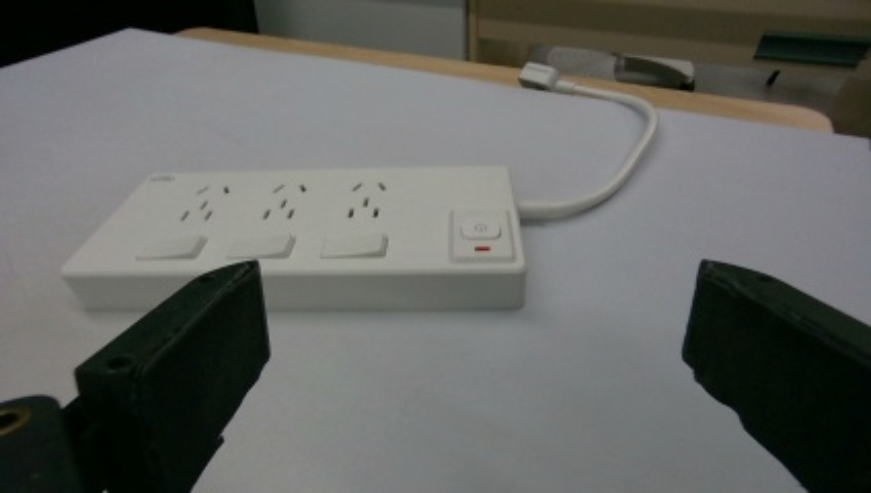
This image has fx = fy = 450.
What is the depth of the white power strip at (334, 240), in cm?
21.8
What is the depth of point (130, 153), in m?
0.339
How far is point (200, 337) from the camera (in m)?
0.070
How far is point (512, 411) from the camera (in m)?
0.167
